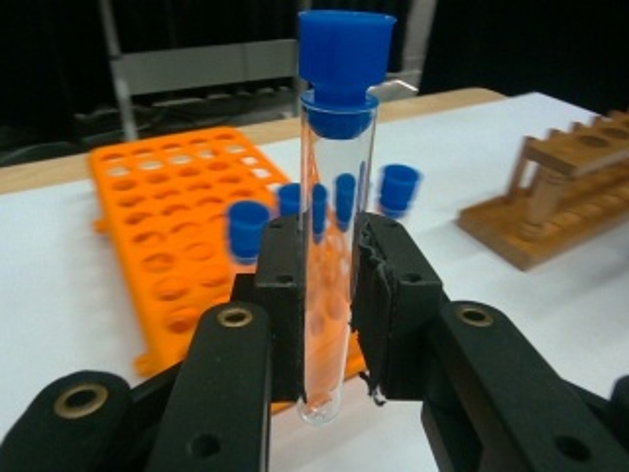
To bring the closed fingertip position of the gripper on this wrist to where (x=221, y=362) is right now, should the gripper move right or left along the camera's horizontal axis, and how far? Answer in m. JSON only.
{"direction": "left", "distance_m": 0.017}

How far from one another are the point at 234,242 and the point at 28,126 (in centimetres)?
183.2

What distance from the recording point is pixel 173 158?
0.322 meters

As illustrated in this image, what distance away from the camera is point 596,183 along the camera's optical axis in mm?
402

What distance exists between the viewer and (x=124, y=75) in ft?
5.058

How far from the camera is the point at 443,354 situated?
0.226 feet

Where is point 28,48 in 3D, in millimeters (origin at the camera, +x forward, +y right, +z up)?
(1346, -946, 621)

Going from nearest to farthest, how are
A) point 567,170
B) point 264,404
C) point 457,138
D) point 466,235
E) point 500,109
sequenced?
1. point 264,404
2. point 567,170
3. point 466,235
4. point 457,138
5. point 500,109

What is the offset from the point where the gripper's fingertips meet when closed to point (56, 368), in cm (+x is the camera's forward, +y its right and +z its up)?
(11.0, -14.4, -7.0)

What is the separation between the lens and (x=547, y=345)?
26.4 centimetres

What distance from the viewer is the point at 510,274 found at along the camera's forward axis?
31.3 centimetres

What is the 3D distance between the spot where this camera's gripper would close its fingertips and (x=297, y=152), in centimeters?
34.7

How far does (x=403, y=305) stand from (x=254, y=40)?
2214 millimetres

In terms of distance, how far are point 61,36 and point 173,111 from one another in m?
0.557

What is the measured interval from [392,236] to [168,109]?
2.229m

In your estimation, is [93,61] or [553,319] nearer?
[553,319]

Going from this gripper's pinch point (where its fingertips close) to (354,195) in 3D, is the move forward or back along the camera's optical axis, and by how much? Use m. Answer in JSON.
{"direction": "back", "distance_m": 0.038}

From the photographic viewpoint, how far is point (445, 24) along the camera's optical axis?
1.435 meters

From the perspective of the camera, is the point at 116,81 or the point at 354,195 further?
the point at 116,81

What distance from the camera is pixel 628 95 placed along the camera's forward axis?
101.6 cm

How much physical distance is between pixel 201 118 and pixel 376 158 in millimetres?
1770

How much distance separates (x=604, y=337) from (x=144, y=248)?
0.924 feet

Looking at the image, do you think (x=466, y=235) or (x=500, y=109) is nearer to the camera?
(x=466, y=235)

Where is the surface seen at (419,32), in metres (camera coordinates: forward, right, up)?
(2.572, 0.621, 1.211)

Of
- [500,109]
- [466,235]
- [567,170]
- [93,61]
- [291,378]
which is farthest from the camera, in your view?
[93,61]

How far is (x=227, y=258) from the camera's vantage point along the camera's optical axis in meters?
0.232

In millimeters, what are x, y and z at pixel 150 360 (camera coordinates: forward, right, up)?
(210, -83, -63)
